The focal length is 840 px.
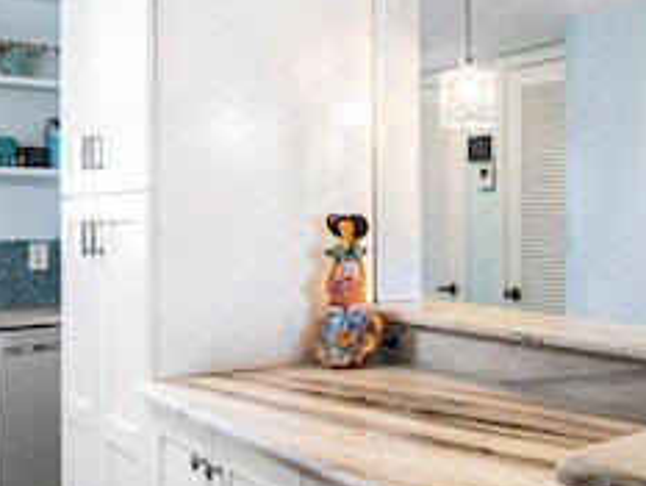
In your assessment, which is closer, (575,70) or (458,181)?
(575,70)

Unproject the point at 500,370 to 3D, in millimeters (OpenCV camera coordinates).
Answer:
(444, 315, 2046)

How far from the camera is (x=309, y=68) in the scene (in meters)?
2.41

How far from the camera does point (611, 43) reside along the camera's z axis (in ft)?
11.4

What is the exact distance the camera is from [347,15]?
97.2 inches

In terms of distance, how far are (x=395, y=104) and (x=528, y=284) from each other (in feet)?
6.32

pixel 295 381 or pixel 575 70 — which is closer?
pixel 295 381

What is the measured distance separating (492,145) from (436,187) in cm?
59

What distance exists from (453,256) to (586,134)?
4.44 feet

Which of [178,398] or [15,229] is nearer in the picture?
[178,398]

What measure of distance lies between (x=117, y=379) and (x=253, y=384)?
46 centimetres

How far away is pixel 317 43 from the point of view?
242 centimetres

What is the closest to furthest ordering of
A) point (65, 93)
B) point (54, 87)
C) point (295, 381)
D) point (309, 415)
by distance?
point (309, 415) → point (295, 381) → point (65, 93) → point (54, 87)

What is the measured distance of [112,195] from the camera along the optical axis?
246 cm

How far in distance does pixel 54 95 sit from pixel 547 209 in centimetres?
251

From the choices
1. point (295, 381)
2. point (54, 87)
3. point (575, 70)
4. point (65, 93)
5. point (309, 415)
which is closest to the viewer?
point (309, 415)

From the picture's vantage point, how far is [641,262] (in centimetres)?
334

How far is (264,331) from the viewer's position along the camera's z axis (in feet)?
7.85

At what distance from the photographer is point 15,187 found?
4.45 meters

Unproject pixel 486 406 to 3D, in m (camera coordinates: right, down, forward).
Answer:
(0.36, 0.36, 1.81)

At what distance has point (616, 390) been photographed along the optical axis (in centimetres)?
171

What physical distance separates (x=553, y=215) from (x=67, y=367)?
229cm

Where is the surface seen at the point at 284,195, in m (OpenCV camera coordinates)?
(-0.09, -0.13, 2.40)
